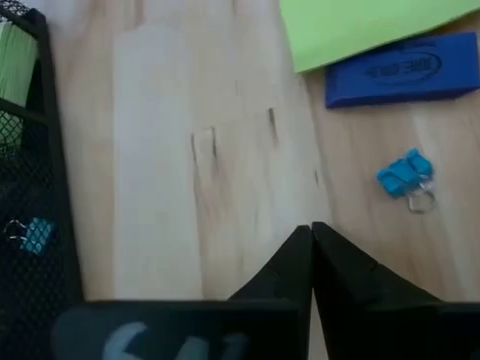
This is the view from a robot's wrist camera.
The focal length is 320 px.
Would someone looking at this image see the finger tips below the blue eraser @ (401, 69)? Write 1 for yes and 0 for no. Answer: 1
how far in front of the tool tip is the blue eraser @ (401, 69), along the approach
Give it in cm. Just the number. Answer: 1.2
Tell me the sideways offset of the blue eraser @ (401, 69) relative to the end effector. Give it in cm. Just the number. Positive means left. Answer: -2.7
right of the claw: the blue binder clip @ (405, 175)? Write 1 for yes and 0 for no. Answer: 1
